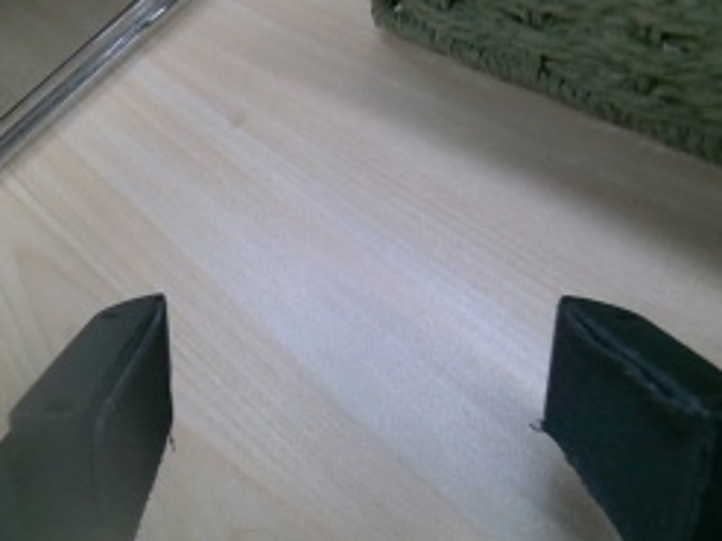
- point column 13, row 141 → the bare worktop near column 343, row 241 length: 0.145 metres
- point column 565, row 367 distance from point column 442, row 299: 0.056 metres
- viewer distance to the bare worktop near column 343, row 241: 0.164 metres
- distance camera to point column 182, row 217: 0.185 metres
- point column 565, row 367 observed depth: 0.094 metres
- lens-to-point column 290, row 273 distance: 0.164 metres
